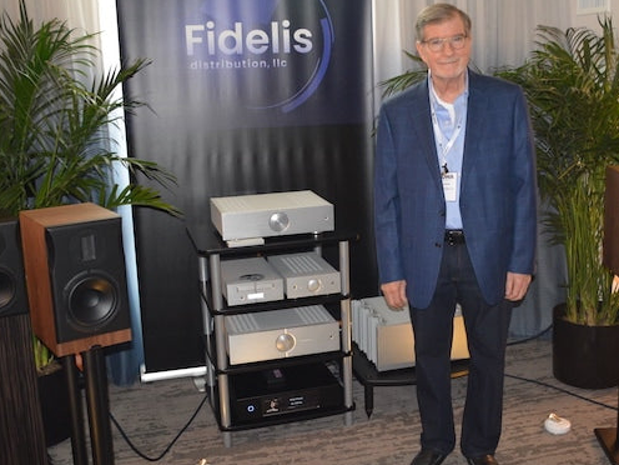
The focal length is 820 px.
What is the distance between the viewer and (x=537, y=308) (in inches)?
162

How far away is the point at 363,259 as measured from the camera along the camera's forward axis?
390 centimetres

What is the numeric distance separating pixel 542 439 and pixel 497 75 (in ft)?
5.04

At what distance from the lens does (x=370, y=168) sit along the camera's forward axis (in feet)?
12.5

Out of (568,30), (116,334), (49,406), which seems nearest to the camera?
(116,334)

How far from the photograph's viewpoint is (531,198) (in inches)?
99.0

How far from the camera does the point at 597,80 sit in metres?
3.27

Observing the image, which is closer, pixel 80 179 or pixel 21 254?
pixel 21 254

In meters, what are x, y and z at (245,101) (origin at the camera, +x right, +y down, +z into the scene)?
(-0.28, -0.57, 3.60)

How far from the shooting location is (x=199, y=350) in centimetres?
381

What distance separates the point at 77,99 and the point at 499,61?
77.3 inches

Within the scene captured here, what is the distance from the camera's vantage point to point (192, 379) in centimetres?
380

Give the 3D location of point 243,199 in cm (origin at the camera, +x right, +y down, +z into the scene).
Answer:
(-26, -13, 323)

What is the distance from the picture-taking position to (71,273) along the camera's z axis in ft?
7.20

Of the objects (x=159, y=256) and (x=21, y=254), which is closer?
(x=21, y=254)

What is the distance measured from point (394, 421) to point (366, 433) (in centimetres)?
15

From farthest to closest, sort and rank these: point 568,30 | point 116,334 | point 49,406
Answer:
1. point 568,30
2. point 49,406
3. point 116,334

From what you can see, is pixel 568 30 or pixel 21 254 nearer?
pixel 21 254

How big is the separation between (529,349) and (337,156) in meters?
1.35

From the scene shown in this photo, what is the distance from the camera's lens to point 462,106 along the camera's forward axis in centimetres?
255

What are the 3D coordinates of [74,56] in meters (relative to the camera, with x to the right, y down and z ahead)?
(-0.98, -0.74, 3.49)

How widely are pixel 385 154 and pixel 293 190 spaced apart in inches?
46.2

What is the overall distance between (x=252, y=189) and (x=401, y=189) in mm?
1218
